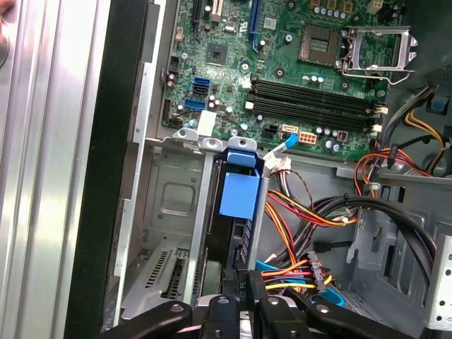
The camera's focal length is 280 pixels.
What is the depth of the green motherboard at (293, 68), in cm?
30.8
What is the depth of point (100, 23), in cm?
31.0
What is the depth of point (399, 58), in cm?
29.0
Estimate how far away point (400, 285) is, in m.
0.299
